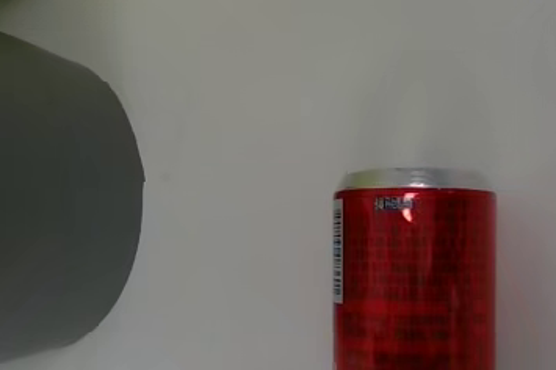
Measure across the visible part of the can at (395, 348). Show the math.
Physical size ≈ 4.9 cm
Edges: (334, 348), (495, 348)
Size in the image = 495 - 334 = 161 px
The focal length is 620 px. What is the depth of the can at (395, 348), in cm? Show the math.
Depth = focal length · physical size / size in the image = 620 · 4.9 / 161 = 18.9 cm
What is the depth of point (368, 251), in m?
0.178
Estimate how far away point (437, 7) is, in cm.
22.3
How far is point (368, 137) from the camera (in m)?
0.236
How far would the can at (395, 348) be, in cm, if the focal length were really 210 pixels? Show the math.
Depth = focal length · physical size / size in the image = 210 · 4.9 / 161 = 6.4 cm
